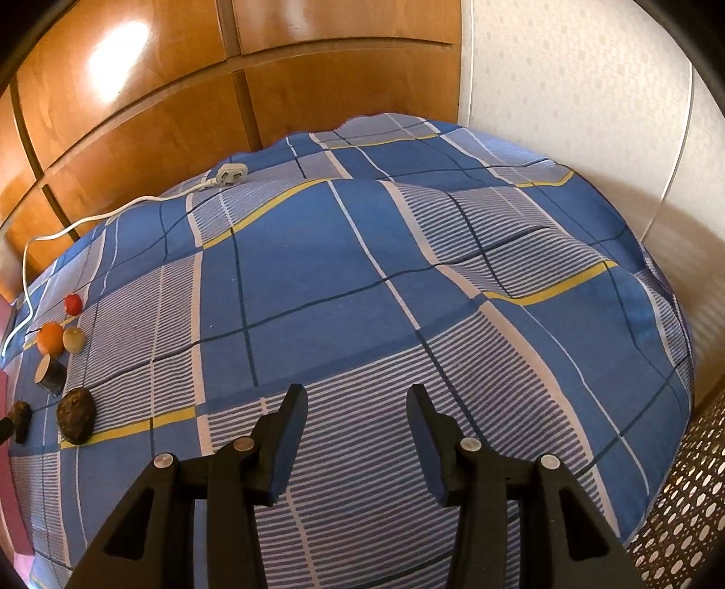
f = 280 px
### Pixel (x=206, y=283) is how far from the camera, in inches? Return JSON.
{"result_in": 7}

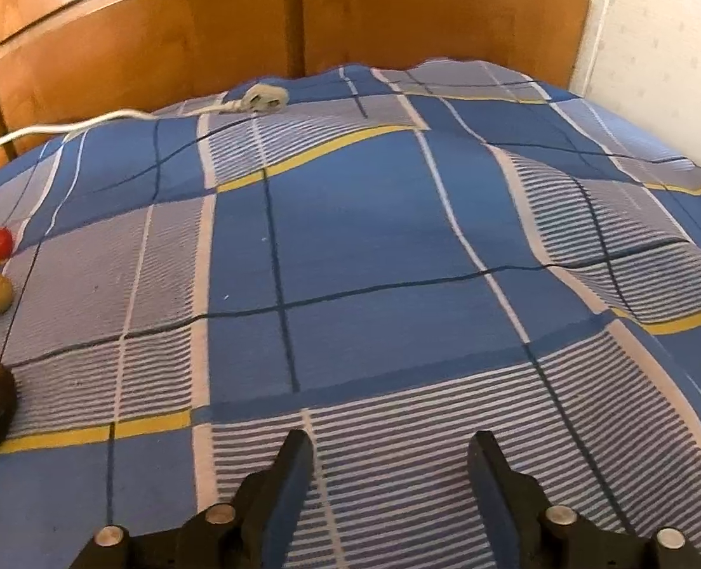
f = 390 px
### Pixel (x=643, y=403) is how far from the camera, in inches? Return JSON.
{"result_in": 4}

